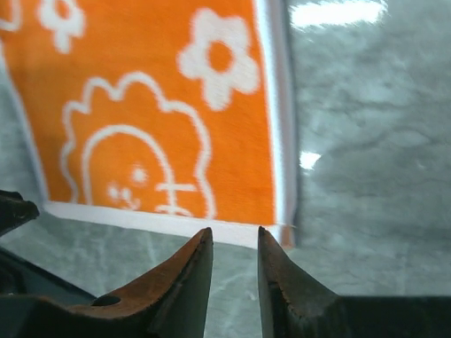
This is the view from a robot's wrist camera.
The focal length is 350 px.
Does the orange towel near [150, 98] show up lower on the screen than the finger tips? no
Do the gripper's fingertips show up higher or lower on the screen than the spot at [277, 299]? higher
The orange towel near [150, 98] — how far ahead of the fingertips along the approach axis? 10.2 cm
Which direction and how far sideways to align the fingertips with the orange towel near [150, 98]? left by 5.5 cm
